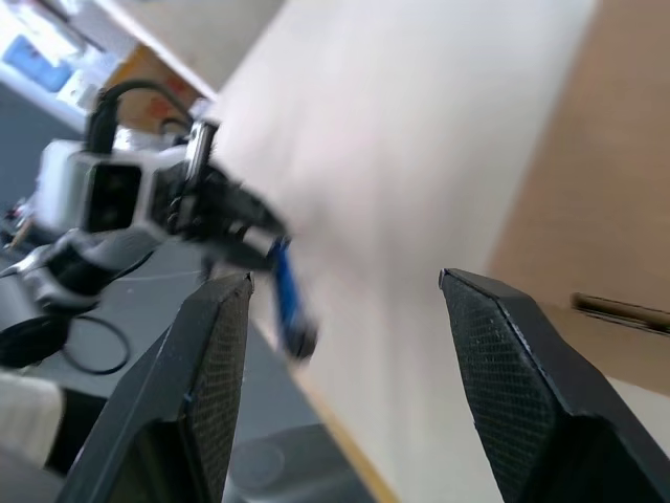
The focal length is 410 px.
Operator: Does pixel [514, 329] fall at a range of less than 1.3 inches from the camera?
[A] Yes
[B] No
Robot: [B]
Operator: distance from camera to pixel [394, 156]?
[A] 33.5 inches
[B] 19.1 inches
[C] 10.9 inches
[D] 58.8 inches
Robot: [C]
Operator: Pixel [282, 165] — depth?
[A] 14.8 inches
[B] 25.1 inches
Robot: [A]
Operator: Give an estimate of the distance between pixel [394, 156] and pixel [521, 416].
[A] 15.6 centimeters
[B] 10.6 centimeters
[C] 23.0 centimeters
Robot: [C]
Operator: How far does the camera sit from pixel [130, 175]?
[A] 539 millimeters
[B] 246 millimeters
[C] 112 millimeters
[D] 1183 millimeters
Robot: [B]
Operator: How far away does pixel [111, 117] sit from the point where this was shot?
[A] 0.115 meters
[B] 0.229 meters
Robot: [B]
